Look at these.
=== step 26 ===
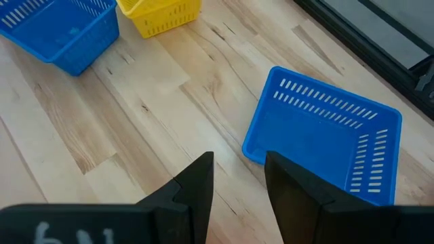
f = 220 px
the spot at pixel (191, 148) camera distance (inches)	10.7
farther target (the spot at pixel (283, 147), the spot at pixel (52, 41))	spot at pixel (52, 41)
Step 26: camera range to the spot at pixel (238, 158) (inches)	10.6
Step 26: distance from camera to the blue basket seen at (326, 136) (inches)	11.1
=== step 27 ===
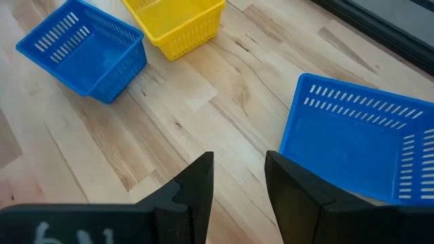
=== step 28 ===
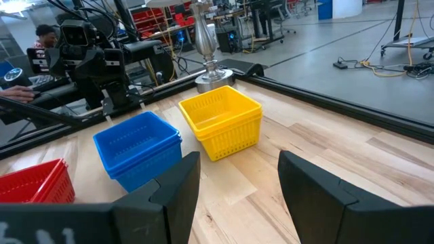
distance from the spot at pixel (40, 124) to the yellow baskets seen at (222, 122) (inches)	30.2
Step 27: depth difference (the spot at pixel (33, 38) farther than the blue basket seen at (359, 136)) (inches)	2.2
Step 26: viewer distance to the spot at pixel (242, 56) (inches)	12.8
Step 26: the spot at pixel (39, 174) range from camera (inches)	10.0
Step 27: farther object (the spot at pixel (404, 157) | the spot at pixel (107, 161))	spot at pixel (107, 161)
